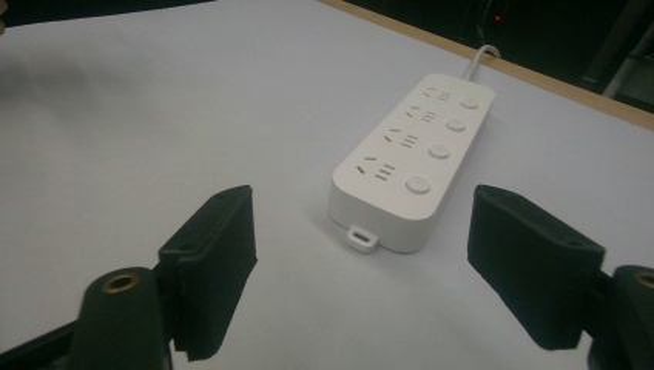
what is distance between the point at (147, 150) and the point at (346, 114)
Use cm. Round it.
About 18 centimeters.
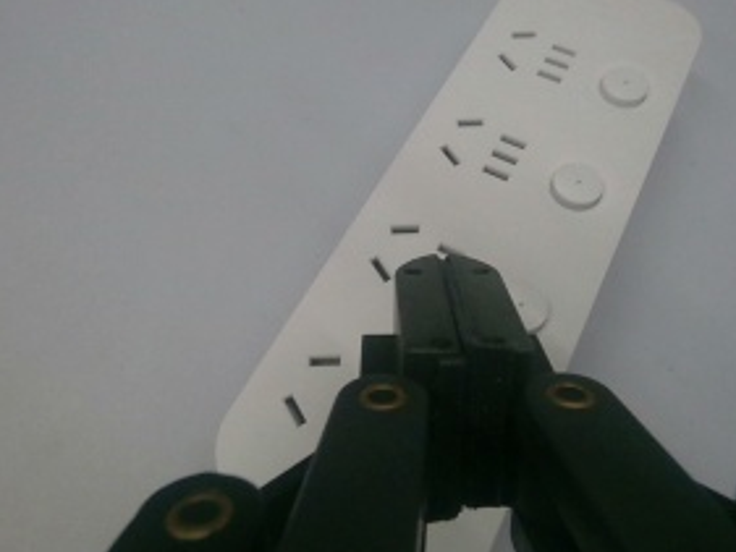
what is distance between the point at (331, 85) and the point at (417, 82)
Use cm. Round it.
About 3 centimeters.
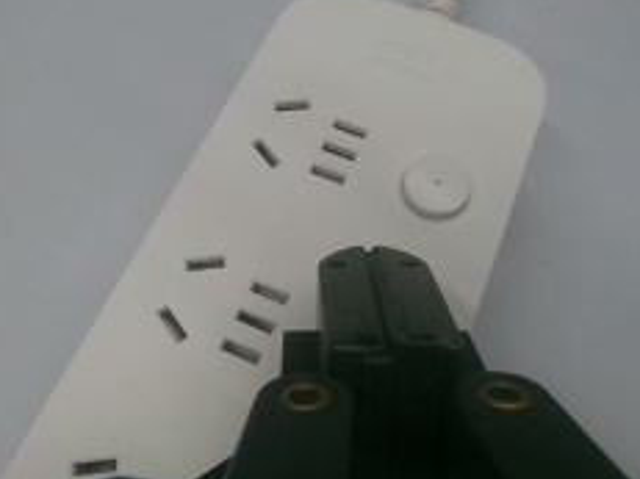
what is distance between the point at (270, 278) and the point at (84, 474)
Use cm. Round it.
About 5 centimeters.
